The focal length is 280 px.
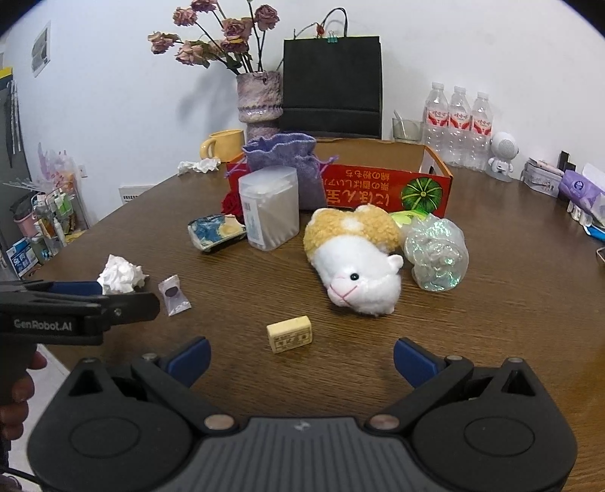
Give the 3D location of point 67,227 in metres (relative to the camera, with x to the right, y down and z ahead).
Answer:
(-1.616, -0.308, 1.402)

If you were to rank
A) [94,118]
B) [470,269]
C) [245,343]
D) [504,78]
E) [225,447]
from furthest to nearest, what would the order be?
[94,118] → [504,78] → [470,269] → [245,343] → [225,447]

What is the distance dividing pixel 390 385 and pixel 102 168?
5.250 feet

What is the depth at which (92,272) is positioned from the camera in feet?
1.001

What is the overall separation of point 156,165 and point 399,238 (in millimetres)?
1120

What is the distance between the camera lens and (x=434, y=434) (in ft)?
0.158

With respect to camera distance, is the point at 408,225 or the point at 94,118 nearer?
the point at 408,225

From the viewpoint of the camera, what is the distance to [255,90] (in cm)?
62.2

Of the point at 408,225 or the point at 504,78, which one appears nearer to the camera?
the point at 408,225

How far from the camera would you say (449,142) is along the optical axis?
2.010 feet

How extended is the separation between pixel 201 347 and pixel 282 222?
218 millimetres

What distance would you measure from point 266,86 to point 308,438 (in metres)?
0.781

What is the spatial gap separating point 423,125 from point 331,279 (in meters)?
0.623

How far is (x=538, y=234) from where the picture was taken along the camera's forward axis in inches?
13.72

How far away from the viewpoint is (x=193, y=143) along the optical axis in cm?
90.8

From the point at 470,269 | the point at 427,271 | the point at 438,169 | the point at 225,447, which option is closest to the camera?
the point at 225,447

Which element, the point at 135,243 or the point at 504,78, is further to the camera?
the point at 504,78

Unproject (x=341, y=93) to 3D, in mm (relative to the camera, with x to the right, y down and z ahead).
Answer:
(91, -435, 578)

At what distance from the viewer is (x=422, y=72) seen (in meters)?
0.557

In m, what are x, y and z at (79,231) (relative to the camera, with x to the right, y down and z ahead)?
(-1.504, -0.276, 1.428)

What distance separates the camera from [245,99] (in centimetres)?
64.4

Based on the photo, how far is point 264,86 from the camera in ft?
2.032

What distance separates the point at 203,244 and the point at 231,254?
0.035 meters
